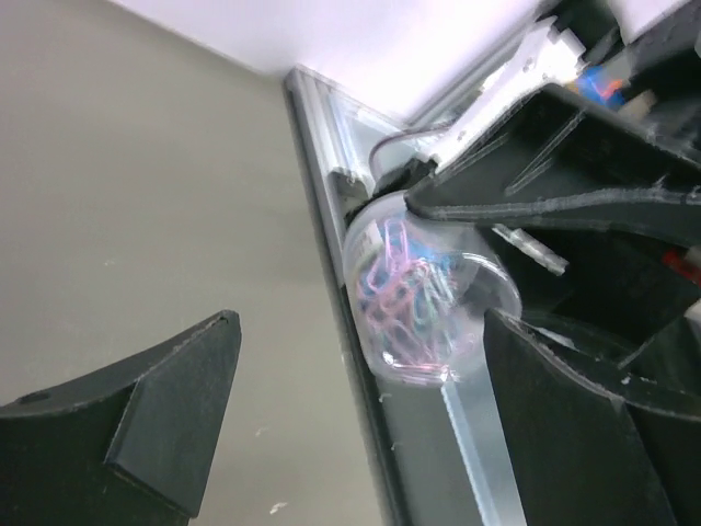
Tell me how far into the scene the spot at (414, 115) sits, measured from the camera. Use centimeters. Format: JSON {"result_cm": 88.8}
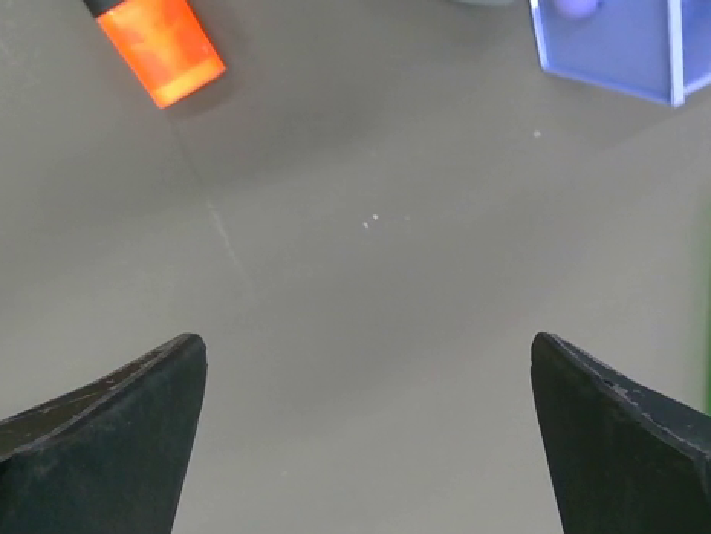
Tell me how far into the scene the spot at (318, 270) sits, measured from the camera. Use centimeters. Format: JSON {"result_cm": 26.0}
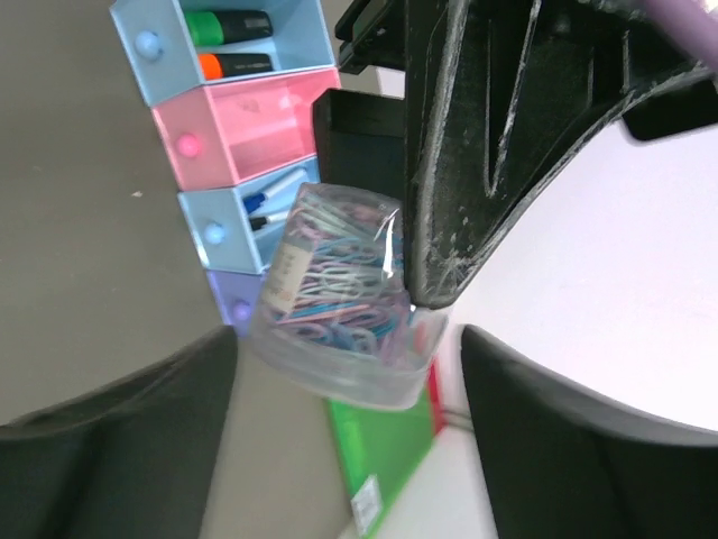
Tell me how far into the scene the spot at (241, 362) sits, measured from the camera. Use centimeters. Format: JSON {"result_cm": 45.1}
